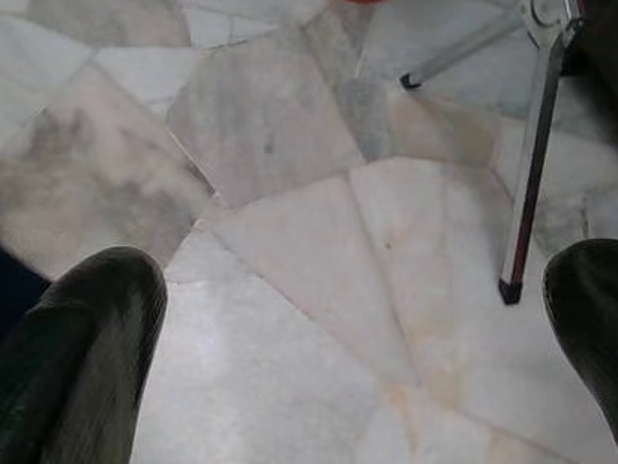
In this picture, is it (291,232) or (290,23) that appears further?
(290,23)

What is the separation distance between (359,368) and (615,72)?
2.005 ft

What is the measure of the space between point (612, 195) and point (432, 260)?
33.5 cm

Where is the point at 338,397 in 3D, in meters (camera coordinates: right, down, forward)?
(0.037, 0.209, 0.759)

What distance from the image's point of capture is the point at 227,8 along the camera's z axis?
1.098 meters

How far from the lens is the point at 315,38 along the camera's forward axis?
1.088 metres

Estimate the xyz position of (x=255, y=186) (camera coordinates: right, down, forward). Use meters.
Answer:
(-0.080, -0.067, 0.905)

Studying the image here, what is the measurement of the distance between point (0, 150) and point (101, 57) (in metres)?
0.237

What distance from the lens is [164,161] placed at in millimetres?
906

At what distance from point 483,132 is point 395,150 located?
0.159 m

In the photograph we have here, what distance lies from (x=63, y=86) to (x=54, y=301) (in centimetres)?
98.3

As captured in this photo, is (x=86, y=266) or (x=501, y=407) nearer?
(x=86, y=266)

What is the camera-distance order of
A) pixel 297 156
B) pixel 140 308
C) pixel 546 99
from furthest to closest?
pixel 297 156
pixel 546 99
pixel 140 308

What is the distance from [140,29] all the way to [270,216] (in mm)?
434

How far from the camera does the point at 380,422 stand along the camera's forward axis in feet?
2.466

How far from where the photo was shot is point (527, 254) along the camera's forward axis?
839 millimetres

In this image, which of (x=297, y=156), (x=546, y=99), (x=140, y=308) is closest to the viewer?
(x=140, y=308)

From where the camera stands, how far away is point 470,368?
80.8cm

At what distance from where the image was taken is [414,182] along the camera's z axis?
3.119 ft

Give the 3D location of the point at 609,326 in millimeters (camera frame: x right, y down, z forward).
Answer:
(42, 13, 86)

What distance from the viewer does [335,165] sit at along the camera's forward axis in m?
0.946

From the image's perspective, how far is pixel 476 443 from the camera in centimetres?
75.9

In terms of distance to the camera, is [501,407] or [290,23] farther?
[290,23]
